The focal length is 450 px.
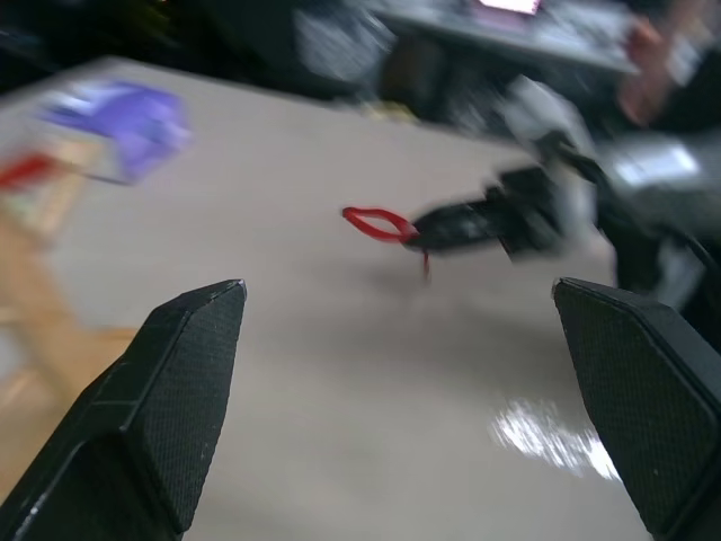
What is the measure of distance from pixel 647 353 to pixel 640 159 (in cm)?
30.6

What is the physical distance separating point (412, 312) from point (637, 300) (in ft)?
0.958

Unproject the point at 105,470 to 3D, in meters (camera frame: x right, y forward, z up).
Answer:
(-0.033, 0.057, -0.026)

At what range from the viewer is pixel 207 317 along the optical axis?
80 millimetres

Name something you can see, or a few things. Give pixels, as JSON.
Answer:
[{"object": "keychain", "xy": [377, 224]}]

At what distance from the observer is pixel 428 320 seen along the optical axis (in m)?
0.365

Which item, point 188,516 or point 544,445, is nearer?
point 188,516

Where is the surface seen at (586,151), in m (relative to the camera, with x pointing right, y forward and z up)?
(0.157, 0.306, 0.084)

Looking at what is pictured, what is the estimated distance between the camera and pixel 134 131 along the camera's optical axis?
1.556 ft

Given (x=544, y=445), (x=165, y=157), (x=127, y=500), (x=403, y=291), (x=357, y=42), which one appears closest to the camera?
(x=127, y=500)

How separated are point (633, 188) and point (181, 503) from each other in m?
0.336

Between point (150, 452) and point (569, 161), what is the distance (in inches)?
12.28

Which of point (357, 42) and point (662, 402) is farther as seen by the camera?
point (357, 42)

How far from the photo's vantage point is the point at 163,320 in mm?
73

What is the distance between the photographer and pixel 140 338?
69 millimetres

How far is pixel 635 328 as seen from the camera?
0.235 ft

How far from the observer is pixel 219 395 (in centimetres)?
8.4

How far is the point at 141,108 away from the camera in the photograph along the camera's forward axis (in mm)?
476
